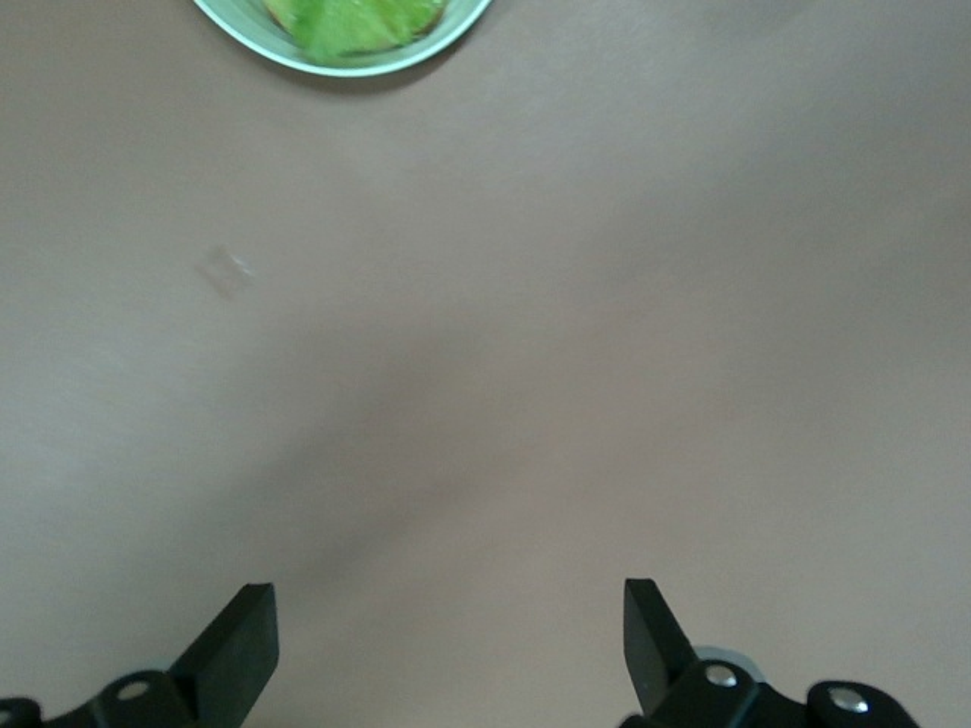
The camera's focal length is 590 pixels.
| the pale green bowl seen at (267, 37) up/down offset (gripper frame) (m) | 0.231 up |
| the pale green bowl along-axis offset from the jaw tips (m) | 0.177 |
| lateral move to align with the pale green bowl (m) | 0.112 to the left |
